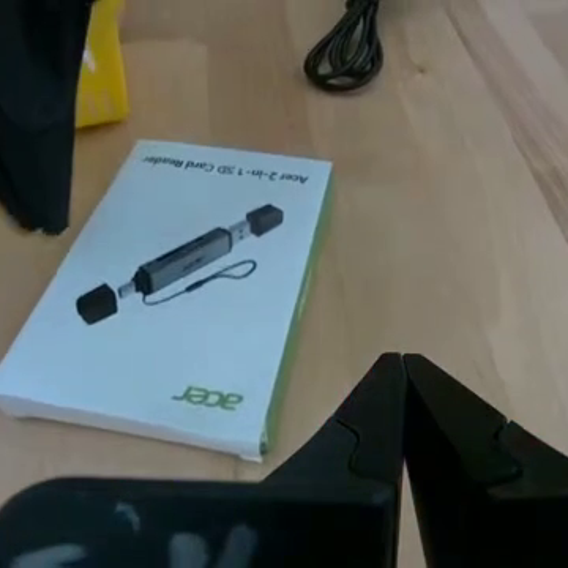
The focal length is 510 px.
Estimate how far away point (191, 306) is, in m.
0.171
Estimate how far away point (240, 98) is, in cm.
25.3
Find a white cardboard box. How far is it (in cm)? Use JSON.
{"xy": [168, 371], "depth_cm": 15.8}
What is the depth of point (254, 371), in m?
0.159
